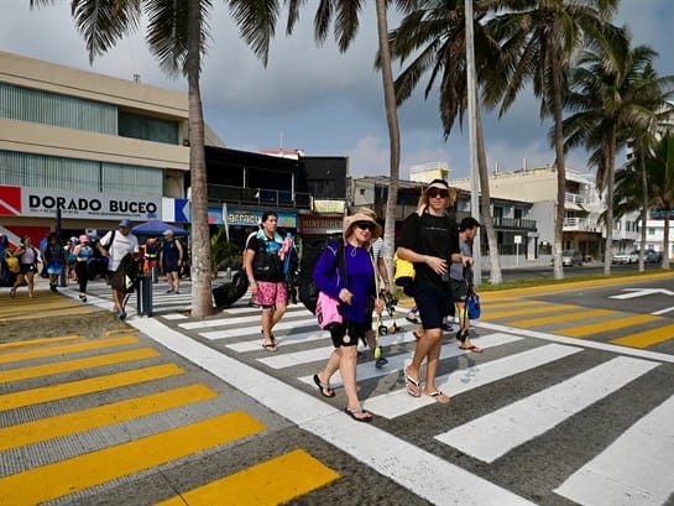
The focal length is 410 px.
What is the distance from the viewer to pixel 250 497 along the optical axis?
2300 millimetres

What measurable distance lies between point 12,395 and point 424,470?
3762 millimetres

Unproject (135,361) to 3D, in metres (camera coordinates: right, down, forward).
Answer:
(-2.42, 1.31, 4.85)

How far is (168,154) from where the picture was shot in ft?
74.9

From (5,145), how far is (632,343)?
76.8ft

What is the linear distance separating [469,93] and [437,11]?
4197mm

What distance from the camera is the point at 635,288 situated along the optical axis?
15389mm

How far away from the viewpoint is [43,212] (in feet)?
61.5

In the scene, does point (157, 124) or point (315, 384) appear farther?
point (157, 124)

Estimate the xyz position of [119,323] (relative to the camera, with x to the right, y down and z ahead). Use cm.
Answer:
(-377, 122, 698)

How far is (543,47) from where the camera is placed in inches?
641

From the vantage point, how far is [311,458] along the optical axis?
108 inches

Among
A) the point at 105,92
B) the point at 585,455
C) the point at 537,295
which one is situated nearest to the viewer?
the point at 585,455

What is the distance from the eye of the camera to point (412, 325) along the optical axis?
7417mm

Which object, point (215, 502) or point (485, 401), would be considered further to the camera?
point (485, 401)

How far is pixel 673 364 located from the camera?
18.1 ft

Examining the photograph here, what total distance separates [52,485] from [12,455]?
60cm

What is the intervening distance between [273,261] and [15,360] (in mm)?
3314

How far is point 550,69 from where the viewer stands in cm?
1629

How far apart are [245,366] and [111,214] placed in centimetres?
1935

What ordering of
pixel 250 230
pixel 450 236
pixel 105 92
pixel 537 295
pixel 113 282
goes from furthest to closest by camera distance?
pixel 250 230 > pixel 105 92 > pixel 537 295 > pixel 113 282 > pixel 450 236

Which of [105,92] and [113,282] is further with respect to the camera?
[105,92]

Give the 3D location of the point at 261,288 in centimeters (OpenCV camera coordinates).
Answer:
(-100, 47, 541)
